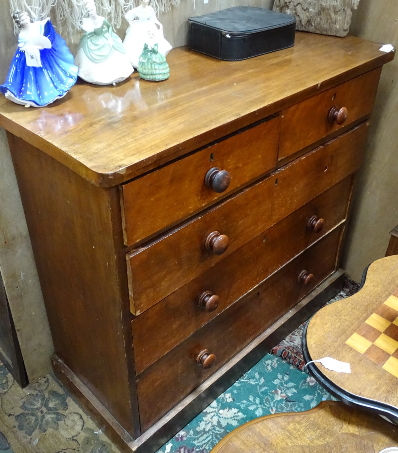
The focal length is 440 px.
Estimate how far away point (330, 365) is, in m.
0.831
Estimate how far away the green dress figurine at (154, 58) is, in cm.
105.2
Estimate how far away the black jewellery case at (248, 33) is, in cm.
121.4
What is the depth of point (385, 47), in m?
1.283
